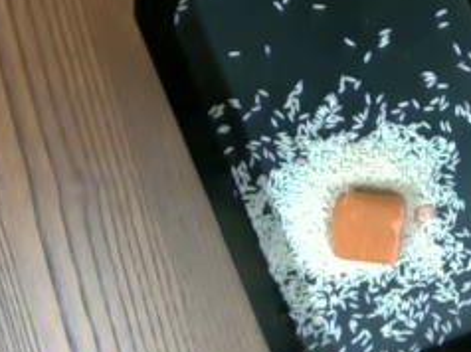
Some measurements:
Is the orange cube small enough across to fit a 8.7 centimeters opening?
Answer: Yes
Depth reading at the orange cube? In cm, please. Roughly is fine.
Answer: 36
